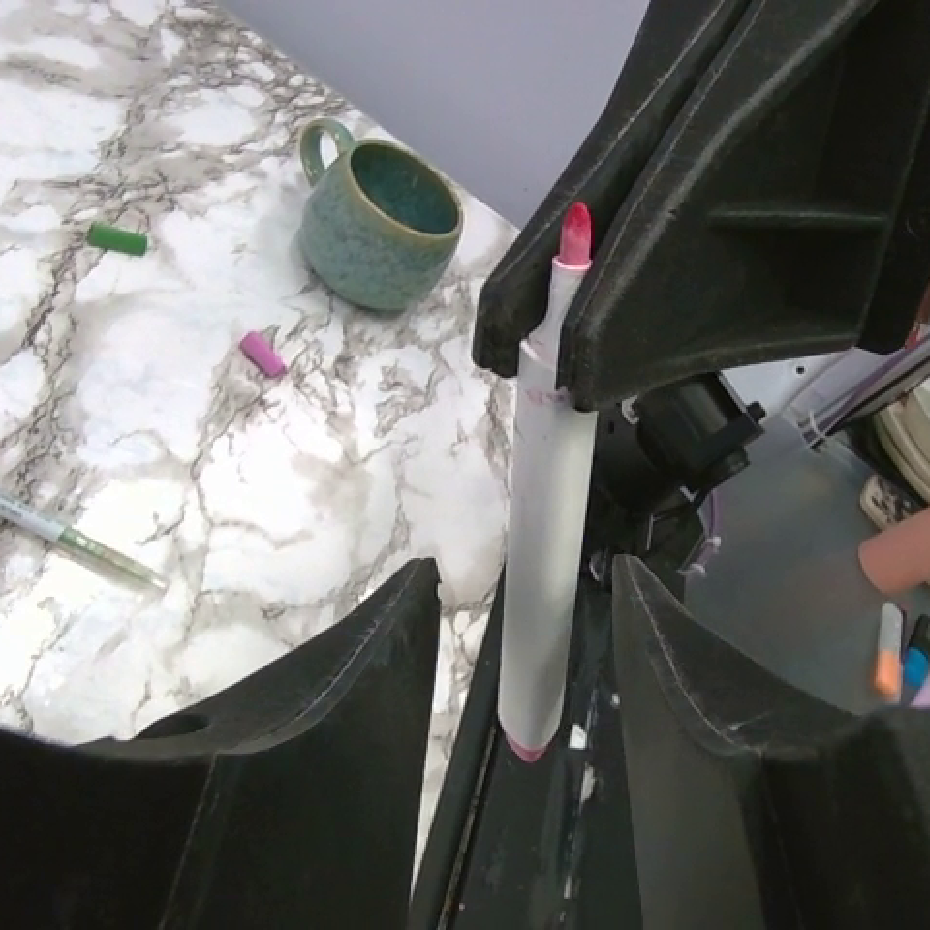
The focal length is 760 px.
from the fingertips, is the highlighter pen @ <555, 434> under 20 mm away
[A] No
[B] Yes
A
